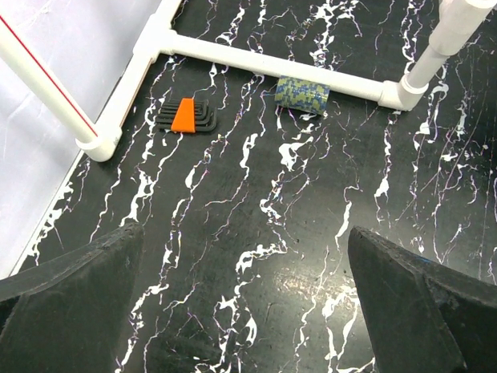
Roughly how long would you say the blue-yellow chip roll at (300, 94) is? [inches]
2.5
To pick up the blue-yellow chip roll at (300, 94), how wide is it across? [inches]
1.5
